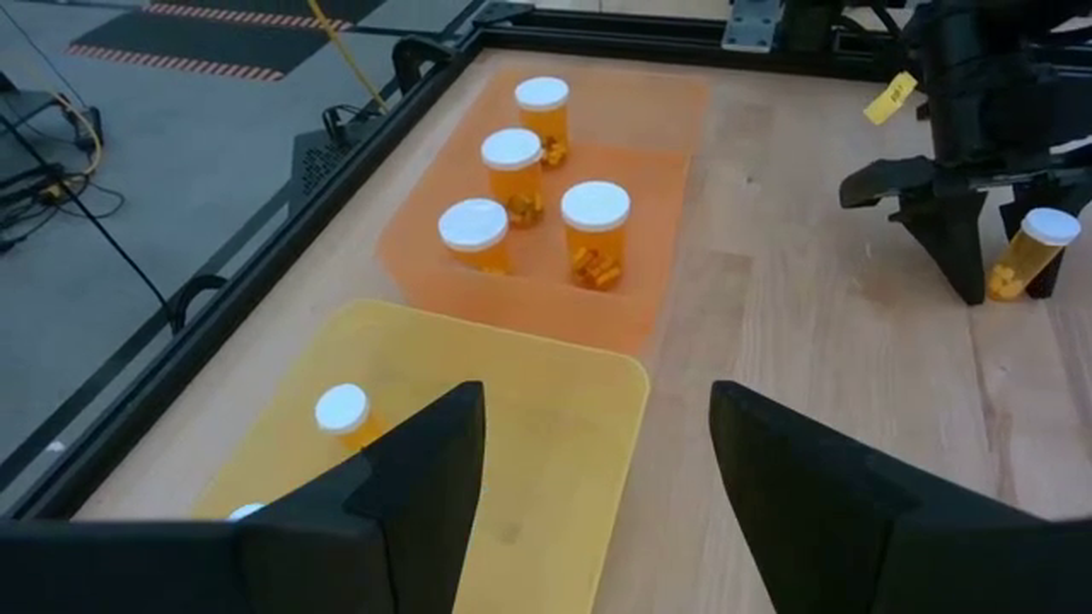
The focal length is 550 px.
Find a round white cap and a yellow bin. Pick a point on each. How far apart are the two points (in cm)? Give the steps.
Round white cap: pixel (598, 198), depth ≈ 36.4 cm
Yellow bin: pixel (567, 391), depth ≈ 32.8 cm
Difference in the image plane ≈ 12.3 cm
Depth difference = 36.4 - 32.8 = 3.6 cm
Straight-line distance = √(difference in the image plane² + depth difference²) = √(12.3² + 3.6²) = 12.8 cm
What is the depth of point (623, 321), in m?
0.330
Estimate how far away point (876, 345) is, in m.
0.354
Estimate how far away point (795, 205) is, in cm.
44.5
